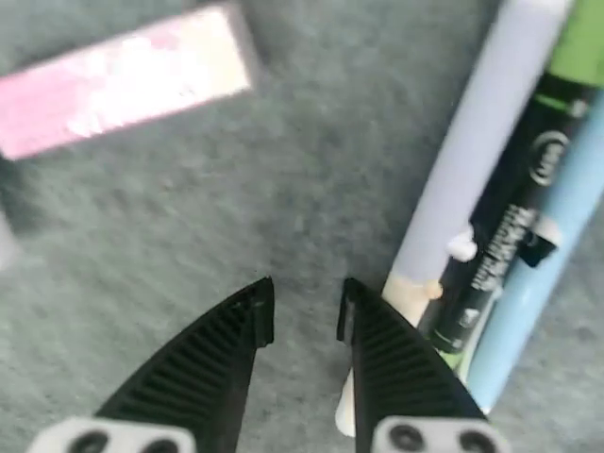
the black-and-green marker located at (528, 188)–the light blue pen located at (557, 264) distance (metres): 0.022
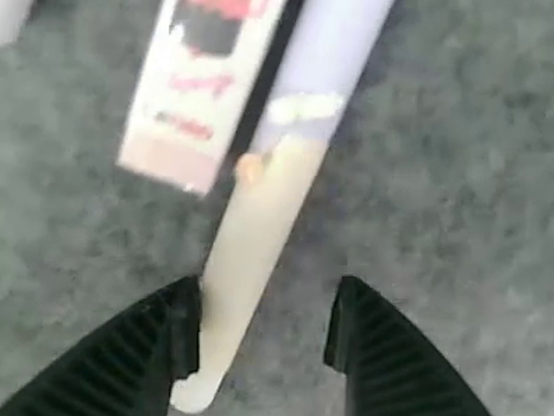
the loose pen located at (341, 16)–point (34, 113) distance (metres): 0.060
